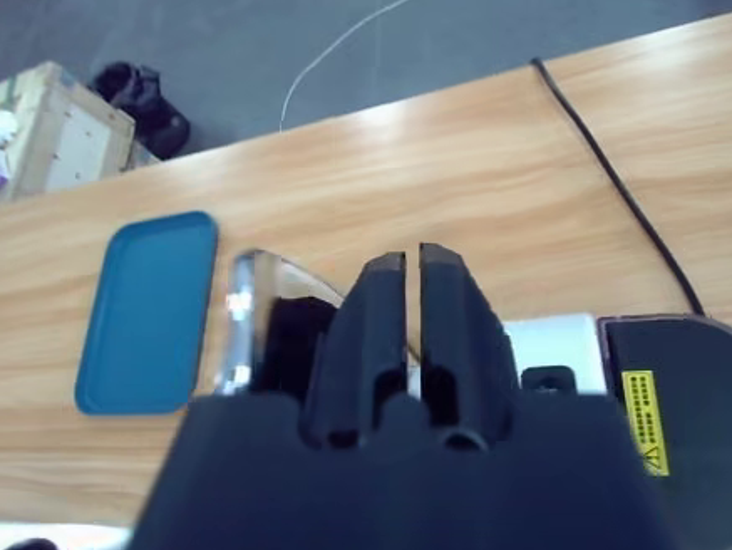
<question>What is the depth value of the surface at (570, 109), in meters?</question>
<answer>0.450 m.</answer>
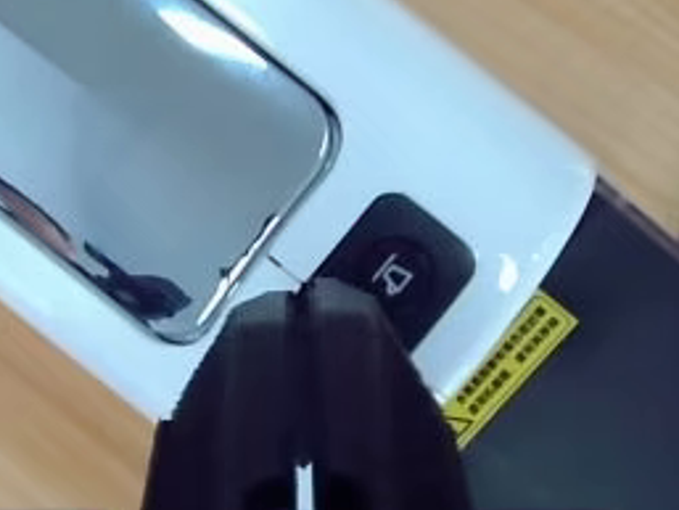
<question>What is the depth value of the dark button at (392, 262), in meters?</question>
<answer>0.135 m.</answer>
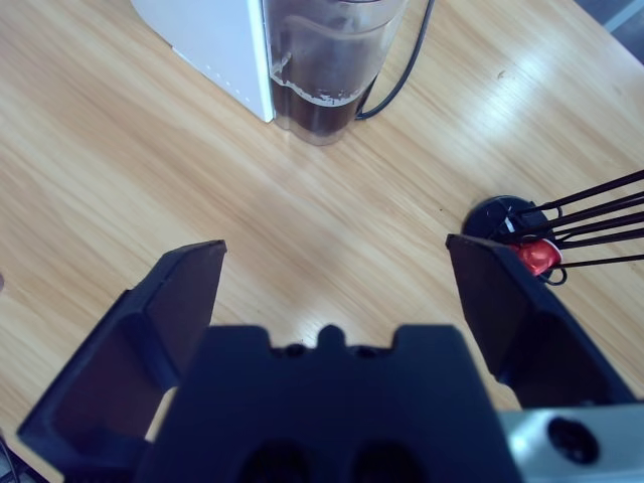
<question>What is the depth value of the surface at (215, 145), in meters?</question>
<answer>0.300 m.</answer>
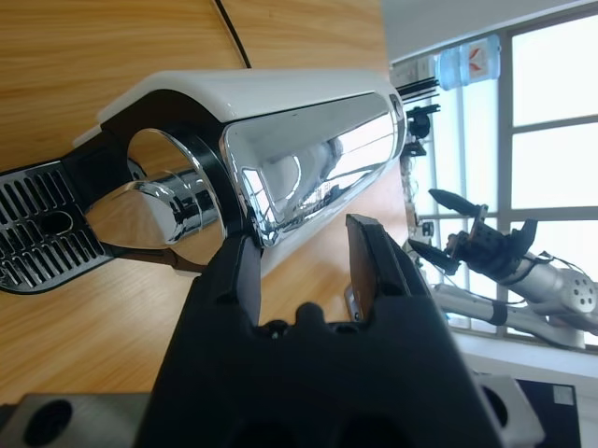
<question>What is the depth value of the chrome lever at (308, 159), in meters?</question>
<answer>0.133 m.</answer>
